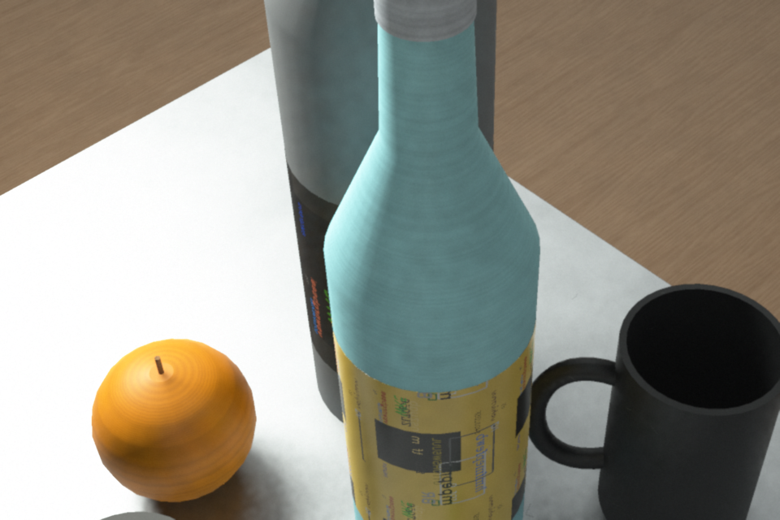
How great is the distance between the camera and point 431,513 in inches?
19.41

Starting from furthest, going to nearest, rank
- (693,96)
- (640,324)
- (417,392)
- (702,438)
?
(693,96)
(640,324)
(702,438)
(417,392)

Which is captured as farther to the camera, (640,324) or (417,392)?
(640,324)

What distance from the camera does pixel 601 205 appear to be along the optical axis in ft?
5.615

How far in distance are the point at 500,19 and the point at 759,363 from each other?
1555 millimetres

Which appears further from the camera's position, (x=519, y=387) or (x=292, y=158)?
(x=292, y=158)

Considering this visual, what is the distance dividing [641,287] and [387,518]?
9.00 inches

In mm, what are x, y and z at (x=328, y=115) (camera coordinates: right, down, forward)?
(-23, -54, 463)

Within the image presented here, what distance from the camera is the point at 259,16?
205.4 cm

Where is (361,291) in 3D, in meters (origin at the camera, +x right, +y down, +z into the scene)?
(-0.009, 0.010, 0.415)

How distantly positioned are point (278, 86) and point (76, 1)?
5.694 feet

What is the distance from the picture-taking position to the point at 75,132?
1868 mm

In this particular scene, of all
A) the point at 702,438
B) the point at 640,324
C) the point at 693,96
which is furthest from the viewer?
the point at 693,96

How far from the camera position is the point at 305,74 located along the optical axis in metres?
0.455

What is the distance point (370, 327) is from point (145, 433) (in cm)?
16.4

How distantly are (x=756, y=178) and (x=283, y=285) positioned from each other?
1208 mm

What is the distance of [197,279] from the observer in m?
0.685

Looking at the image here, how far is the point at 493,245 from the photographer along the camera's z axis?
0.407 m

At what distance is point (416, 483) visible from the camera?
1.573ft

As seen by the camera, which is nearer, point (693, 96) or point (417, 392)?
point (417, 392)

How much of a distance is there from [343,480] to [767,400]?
8.17 inches

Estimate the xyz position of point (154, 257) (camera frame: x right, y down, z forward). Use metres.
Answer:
(-0.132, -0.002, 0.698)

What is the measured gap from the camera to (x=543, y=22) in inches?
79.11
